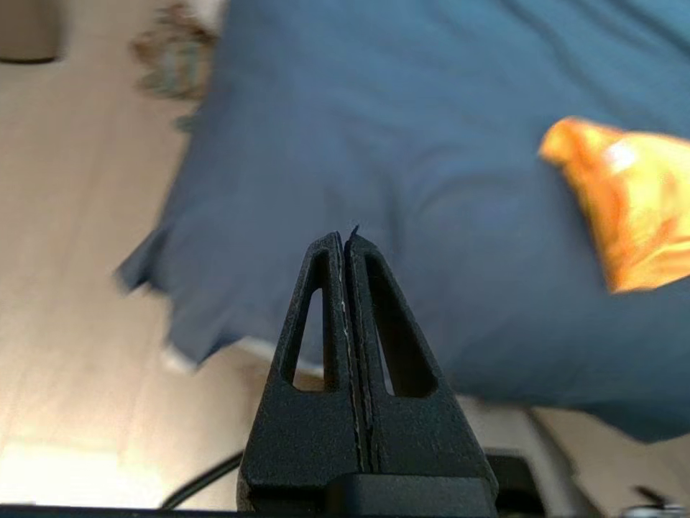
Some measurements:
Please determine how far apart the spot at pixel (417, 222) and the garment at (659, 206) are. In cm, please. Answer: 23.4 centimetres
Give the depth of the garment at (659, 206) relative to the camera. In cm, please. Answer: 45.8 centimetres
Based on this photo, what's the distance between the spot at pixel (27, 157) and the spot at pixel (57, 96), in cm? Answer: 14.6 centimetres
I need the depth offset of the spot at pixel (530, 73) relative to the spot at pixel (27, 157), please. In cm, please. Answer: -30.8 centimetres
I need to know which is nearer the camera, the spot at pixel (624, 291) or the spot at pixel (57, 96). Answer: The spot at pixel (624, 291)
